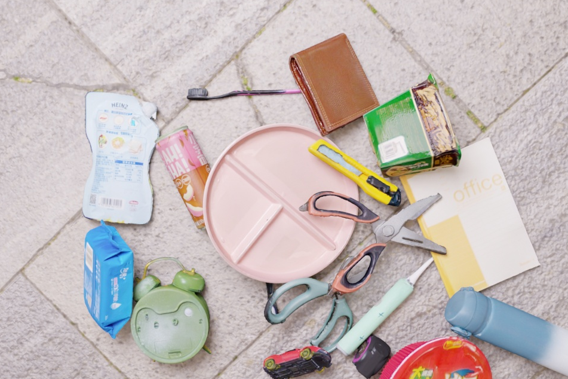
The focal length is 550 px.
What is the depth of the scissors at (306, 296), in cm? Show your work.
Edges: (264, 314), (353, 314)
Physical size across the view ≈ 13.0 cm
Size in pixels = 353 − 264 = 89 px
Depth = focal length × physical size ÷ size in pixels = 550 × 13.0 ÷ 89 = 80.3 cm
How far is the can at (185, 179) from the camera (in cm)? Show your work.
Edges: (159, 137), (205, 226)
Physical size across the view ≈ 14.6 cm
Size in pixels = √((205 − 159)² + (226 − 137)²) = 100 px
Depth = focal length × physical size ÷ size in pixels = 550 × 14.6 ÷ 100 = 80.3 cm
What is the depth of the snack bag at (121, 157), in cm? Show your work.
Edges: (122, 94), (119, 223)
Physical size across the view ≈ 19.3 cm
Size in pixels = √((122 − 119)² + (223 − 94)²) = 129 px
Depth = focal length × physical size ÷ size in pixels = 550 × 19.3 ÷ 129 = 82.3 cm
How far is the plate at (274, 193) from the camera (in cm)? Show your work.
Edges: (278, 123), (278, 284)
Physical size across the view ≈ 23.1 cm
Size in pixels = 284 − 123 = 161 px
Depth = focal length × physical size ÷ size in pixels = 550 × 23.1 ÷ 161 = 78.9 cm
